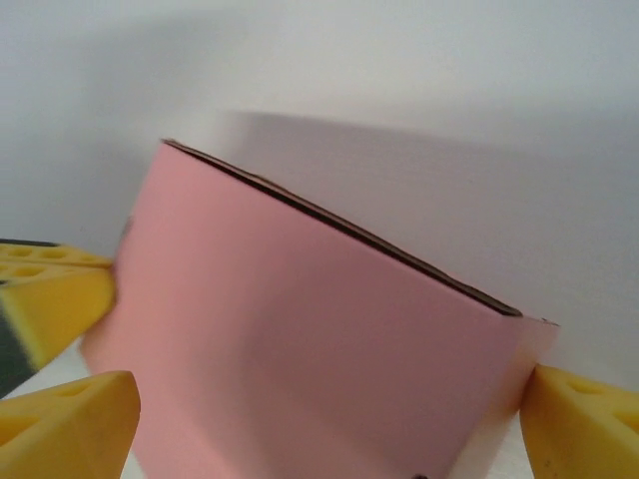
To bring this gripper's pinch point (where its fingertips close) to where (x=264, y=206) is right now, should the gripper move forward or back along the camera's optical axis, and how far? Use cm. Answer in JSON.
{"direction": "forward", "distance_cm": 2.4}

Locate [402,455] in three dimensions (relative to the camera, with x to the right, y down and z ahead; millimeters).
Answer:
(18, 48, 86)

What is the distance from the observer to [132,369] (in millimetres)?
149

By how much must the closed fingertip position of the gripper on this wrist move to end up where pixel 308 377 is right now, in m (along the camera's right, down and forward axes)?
(-0.005, 0.001, 0.009)

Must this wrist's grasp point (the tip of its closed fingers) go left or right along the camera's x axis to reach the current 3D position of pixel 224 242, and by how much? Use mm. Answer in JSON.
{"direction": "left", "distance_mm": 32}

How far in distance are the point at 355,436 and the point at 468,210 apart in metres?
0.077

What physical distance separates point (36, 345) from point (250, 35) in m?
0.165

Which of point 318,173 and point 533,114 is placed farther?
point 318,173

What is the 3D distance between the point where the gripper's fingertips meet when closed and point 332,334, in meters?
0.013

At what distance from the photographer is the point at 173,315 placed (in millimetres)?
137

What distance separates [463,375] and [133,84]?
25.4 cm

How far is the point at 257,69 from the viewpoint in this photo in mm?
188

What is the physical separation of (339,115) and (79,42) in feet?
0.829

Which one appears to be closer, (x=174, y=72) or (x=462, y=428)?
(x=462, y=428)

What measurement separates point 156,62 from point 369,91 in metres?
0.152

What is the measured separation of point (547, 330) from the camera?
0.323 feet

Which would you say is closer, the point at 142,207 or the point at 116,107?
the point at 142,207

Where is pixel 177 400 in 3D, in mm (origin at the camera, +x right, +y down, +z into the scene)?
(-49, 55, 132)

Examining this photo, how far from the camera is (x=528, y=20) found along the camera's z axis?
0.125 metres

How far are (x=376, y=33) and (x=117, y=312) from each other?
6.10 inches

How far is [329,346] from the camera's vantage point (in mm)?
100

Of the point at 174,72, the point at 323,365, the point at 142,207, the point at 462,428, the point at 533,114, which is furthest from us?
the point at 174,72

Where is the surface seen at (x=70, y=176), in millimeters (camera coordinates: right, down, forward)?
(-176, -44, 271)

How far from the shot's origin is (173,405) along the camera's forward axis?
0.435ft

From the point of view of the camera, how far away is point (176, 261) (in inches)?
5.50

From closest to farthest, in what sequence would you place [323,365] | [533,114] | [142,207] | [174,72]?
[323,365], [533,114], [142,207], [174,72]

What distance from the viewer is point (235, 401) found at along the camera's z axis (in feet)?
0.382
